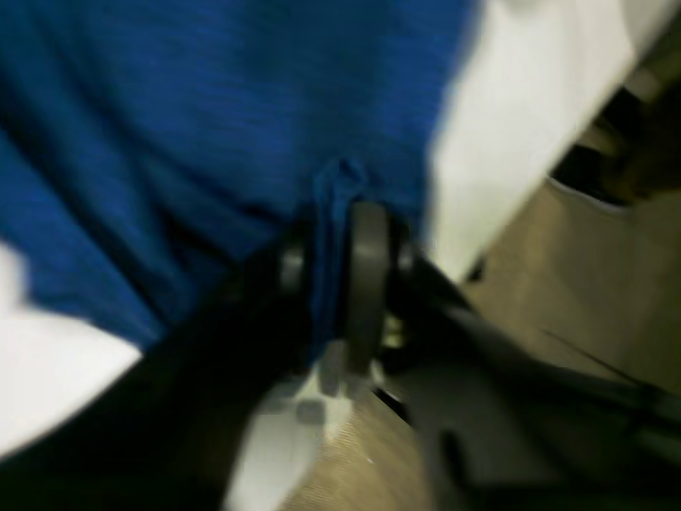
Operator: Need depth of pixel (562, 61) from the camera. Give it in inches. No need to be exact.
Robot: The distance between the lens and pixel (562, 61) is 7 inches.
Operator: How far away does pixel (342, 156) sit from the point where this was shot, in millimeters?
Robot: In this image, the depth of pixel (342, 156) is roughly 150 millimeters.
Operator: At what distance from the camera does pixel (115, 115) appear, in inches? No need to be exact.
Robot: From where the picture was taken, pixel (115, 115) is about 5 inches away.
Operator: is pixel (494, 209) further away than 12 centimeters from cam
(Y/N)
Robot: Y
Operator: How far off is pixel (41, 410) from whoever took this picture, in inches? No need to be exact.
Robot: Looking through the camera, pixel (41, 410) is about 5 inches away.
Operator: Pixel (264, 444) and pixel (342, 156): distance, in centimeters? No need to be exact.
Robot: From pixel (264, 444) to pixel (342, 156) it is 11 centimeters.
